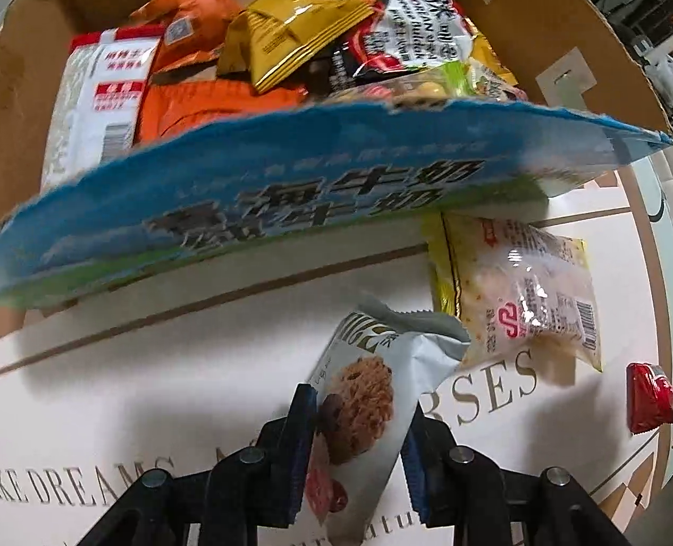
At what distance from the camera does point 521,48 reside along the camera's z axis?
124 millimetres

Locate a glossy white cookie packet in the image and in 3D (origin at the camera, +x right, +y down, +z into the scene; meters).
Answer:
(370, 414), at (0.010, 0.041, 0.087)

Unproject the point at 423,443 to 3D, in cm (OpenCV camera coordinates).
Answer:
(2.4, 4.6, 7.8)

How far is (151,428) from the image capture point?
12.0 centimetres

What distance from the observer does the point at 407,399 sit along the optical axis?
0.085 m

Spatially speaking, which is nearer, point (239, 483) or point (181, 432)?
point (239, 483)

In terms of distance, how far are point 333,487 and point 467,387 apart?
0.311 ft

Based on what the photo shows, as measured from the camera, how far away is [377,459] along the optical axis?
0.082m

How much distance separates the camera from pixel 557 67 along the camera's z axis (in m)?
0.108

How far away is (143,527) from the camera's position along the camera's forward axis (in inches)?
1.69

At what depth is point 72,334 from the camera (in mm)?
122

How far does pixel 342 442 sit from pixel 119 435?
11.3 centimetres

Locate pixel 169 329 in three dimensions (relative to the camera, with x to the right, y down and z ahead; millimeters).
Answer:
(-74, 23, 129)

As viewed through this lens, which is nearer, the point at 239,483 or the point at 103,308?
the point at 239,483

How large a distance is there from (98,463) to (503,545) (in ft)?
0.581

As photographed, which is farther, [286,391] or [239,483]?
[286,391]

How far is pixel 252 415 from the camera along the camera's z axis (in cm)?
12.7

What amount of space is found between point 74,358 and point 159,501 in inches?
4.54
